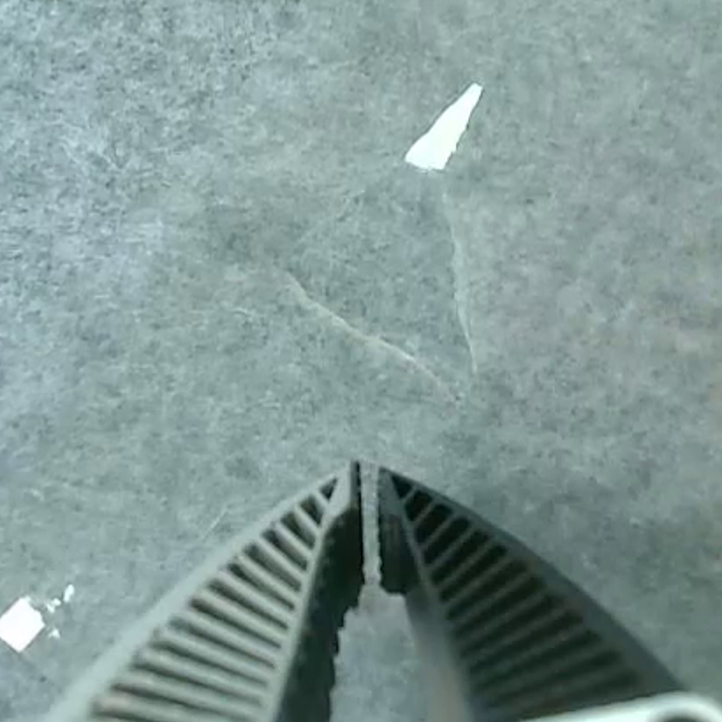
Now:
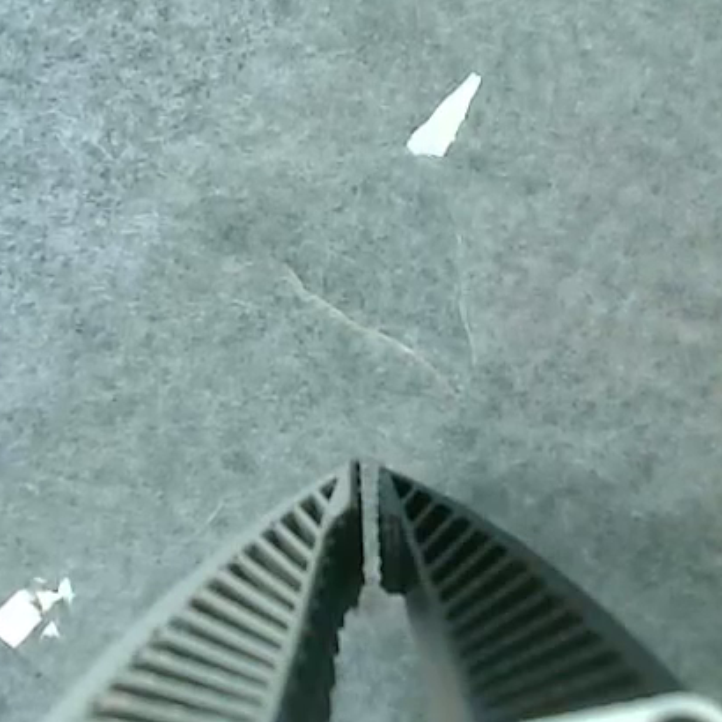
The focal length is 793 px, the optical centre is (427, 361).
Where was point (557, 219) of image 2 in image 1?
[556, 228]
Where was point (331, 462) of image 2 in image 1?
[333, 466]
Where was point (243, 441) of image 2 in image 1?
[246, 447]
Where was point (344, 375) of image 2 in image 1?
[346, 383]
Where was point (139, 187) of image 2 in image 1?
[144, 197]
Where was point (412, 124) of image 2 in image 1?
[414, 134]
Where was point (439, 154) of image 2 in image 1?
[440, 164]
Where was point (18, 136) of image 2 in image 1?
[24, 146]
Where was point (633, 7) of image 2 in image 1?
[631, 20]
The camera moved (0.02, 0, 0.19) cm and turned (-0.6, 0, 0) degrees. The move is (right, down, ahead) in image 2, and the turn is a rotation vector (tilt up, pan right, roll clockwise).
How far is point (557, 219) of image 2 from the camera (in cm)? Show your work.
Match in image 1: (556, 228)
Lens distortion: small
With the camera's turn undone = (556, 228) rotated by (0.6, 0, 0) degrees = (556, 219)
Disparity in x = 556 − 557 = -1 px, too small to triangulate
Depth ≈ 16.9 cm
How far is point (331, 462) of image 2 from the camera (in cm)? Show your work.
Match in image 1: (333, 466)
Lens distortion: small
With the camera's turn undone = (333, 466) rotated by (0.6, 0, 0) degrees = (333, 458)
Disparity in y = 458 − 462 = -4 px, too small to triangulate
Depth ≈ 15.6 cm
